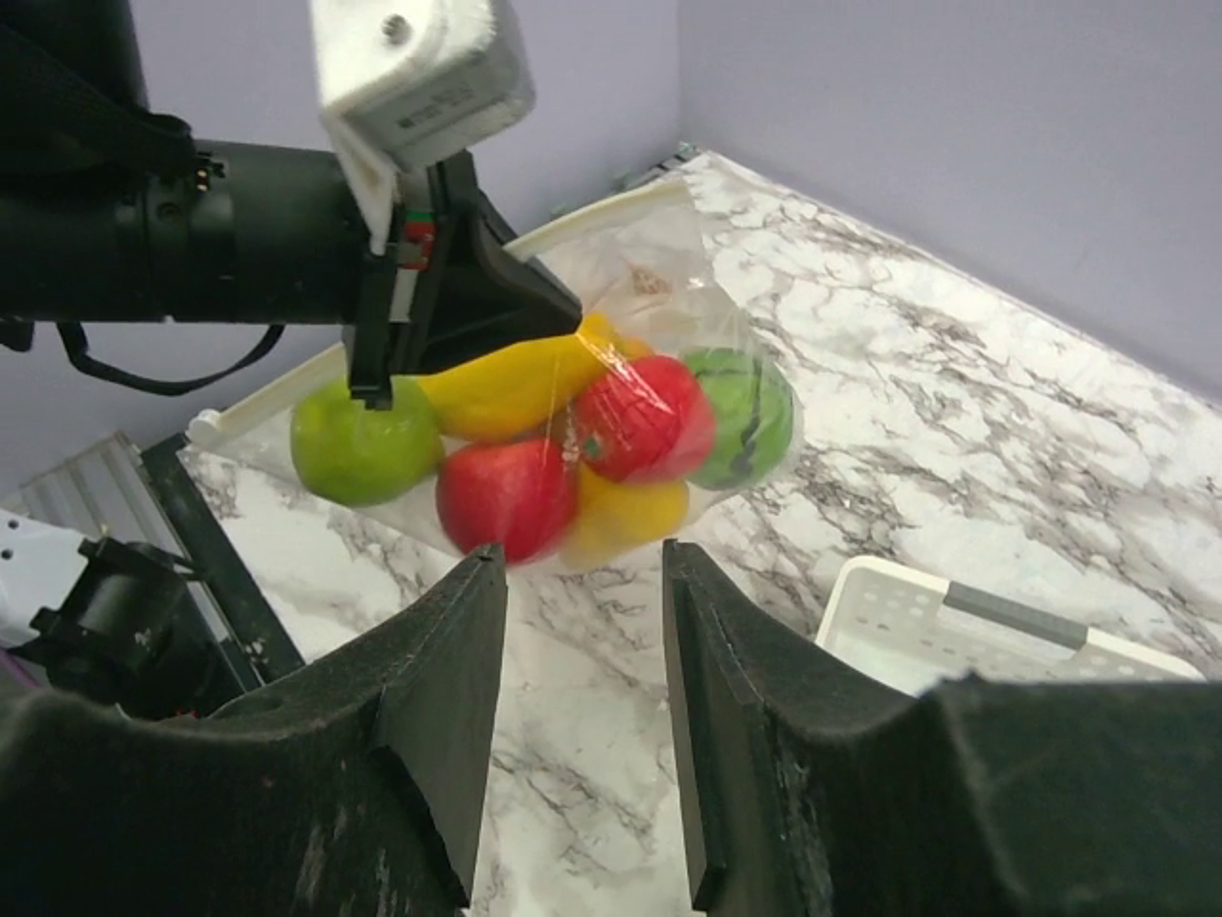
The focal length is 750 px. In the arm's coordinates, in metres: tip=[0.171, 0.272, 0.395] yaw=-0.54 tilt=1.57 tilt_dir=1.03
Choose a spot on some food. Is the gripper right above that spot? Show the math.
Food: pixel (358, 457)
Going straight down, the gripper lands at: (656, 909)
Offset right in the image ≈ -0.104 m
Offset up in the image ≈ 0.114 m
Image right, in the arm's axes = (cos(yaw), sin(yaw)) = (cos(-0.54), sin(-0.54)) = (0.858, -0.514)
Image up, in the arm's axes = (-sin(yaw), cos(yaw)) = (0.514, 0.858)
Move = offset right · image right + offset up · image up = -0.104 · (0.858, -0.514) + 0.114 · (0.514, 0.858) = (-0.031, 0.151) m
Goal = tip + move = (0.171, 0.272) + (-0.031, 0.151) = (0.140, 0.423) m
Distance to move = √((-0.031)² + 0.151²) = 0.154 m
Lined up (within 0.02 m)? 0.154 ≥ 0.02, so no
